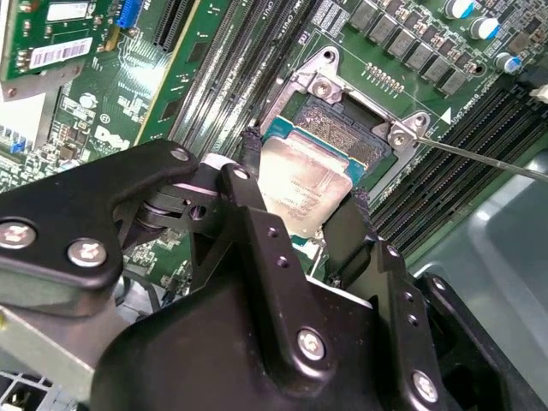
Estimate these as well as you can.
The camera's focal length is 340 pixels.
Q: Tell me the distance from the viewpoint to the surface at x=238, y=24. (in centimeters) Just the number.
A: 14.9
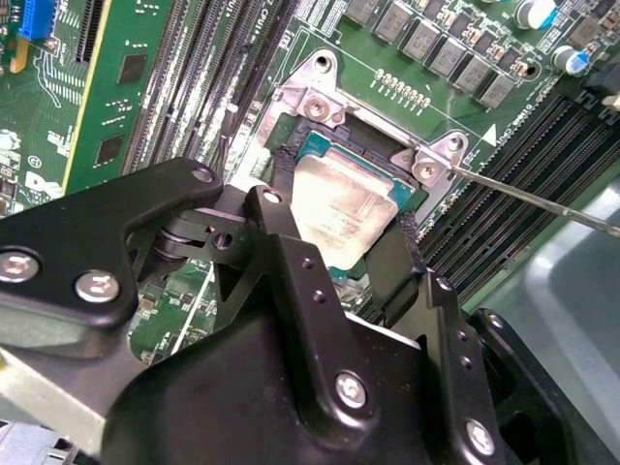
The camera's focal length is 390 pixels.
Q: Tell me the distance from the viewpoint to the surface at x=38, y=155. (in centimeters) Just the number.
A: 15.0
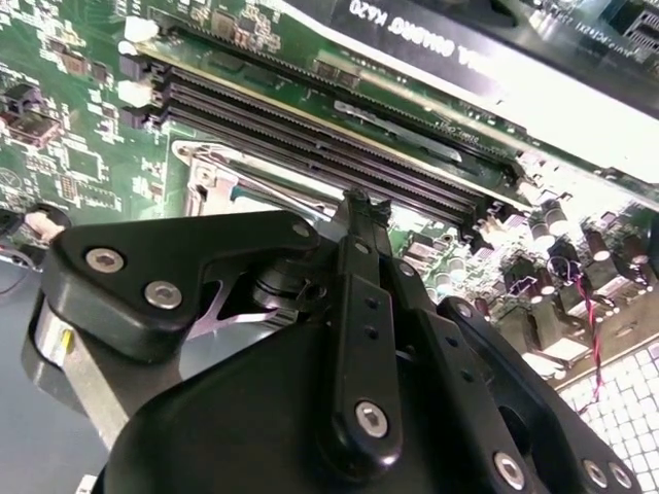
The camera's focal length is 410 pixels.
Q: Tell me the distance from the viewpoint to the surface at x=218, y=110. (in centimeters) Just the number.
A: 15.6
